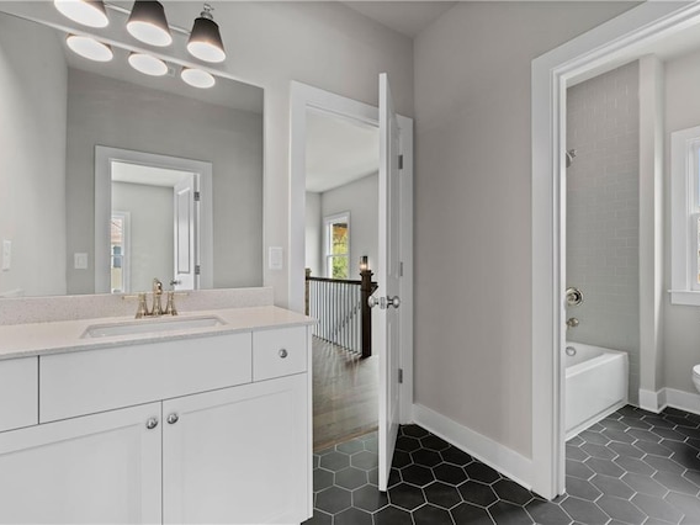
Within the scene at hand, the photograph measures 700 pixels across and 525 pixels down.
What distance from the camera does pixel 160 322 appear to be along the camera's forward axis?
1544 mm

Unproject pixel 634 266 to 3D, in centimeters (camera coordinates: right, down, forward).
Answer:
(219, 3, 273)

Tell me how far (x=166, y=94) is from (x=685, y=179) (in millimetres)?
3477

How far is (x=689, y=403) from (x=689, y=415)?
11cm

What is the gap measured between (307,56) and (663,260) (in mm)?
2945

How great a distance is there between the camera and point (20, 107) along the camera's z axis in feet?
4.67

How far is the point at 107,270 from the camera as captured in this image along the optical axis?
1.60 metres

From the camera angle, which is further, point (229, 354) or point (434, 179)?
point (434, 179)

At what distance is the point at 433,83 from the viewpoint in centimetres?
238

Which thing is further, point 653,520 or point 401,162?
point 401,162

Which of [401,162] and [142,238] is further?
[401,162]

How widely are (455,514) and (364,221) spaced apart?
16.1ft

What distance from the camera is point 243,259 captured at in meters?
1.90

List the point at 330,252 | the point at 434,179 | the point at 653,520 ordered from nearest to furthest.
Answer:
1. the point at 653,520
2. the point at 434,179
3. the point at 330,252

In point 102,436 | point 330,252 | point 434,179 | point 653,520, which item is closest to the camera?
point 102,436

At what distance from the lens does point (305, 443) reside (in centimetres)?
148

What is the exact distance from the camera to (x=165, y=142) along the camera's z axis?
176 cm

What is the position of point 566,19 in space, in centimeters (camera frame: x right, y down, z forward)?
(99, -111, 162)

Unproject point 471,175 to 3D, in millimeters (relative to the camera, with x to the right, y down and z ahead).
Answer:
(712, -508, 2103)

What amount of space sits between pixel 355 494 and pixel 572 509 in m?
0.99

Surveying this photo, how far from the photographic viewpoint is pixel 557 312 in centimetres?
168

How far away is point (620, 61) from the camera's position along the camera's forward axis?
8.87 ft

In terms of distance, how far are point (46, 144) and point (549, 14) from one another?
2.28 meters
